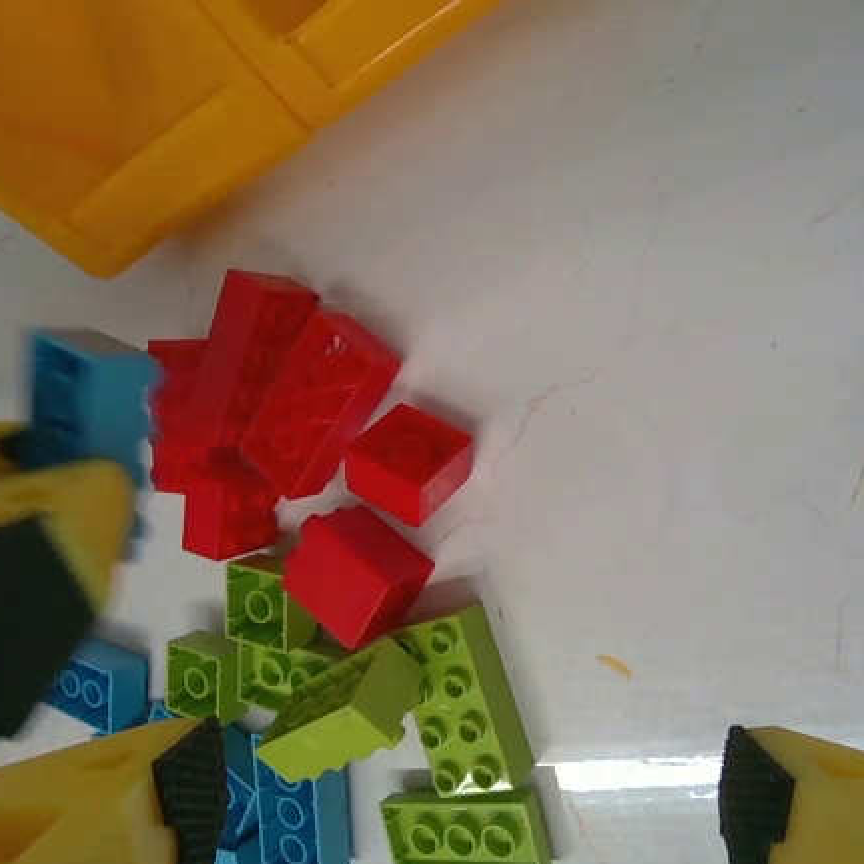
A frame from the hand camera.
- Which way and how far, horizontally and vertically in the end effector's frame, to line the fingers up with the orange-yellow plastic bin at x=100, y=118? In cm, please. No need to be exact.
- Left by 16 centimetres / up by 6 centimetres.
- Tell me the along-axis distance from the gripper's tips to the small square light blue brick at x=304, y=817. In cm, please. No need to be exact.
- About 15 centimetres.
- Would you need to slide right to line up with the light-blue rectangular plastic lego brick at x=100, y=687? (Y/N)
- N.
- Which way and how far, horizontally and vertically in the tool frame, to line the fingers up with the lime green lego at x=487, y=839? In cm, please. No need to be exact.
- Right by 1 centimetre / down by 17 centimetres.
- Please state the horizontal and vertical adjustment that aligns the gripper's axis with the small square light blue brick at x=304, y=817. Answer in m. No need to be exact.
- Left by 0.07 metres / down by 0.19 metres.
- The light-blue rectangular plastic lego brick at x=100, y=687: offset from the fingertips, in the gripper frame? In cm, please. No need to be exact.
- Left by 17 centimetres / down by 18 centimetres / forward by 21 centimetres.
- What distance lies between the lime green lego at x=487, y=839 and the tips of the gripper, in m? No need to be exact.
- About 0.21 metres.
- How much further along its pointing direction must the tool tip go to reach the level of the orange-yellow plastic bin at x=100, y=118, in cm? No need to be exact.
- About 30 centimetres.
